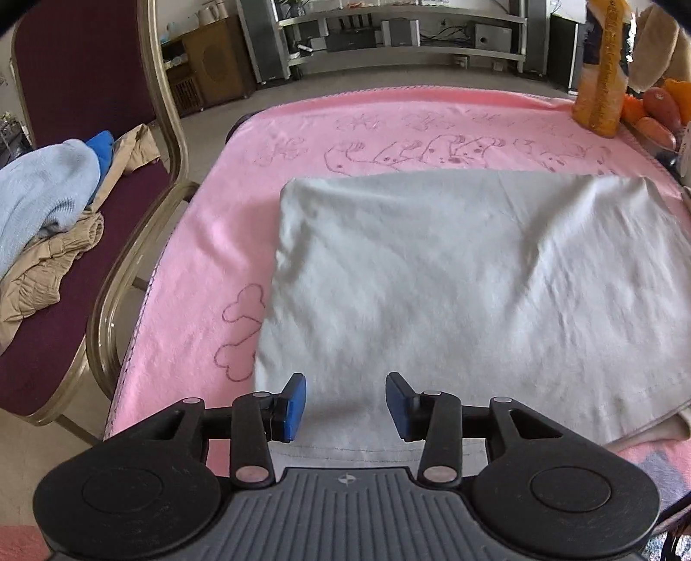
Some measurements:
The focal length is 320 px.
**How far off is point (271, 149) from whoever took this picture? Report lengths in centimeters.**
roughly 36.2 cm

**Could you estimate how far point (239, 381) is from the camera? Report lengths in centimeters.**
roughly 18.8 cm

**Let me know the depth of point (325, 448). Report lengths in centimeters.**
roughly 15.4 cm

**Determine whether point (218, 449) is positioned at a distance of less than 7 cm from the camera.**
nope

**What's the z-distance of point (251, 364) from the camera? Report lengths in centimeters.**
roughly 19.4 cm

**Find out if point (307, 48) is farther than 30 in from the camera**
yep

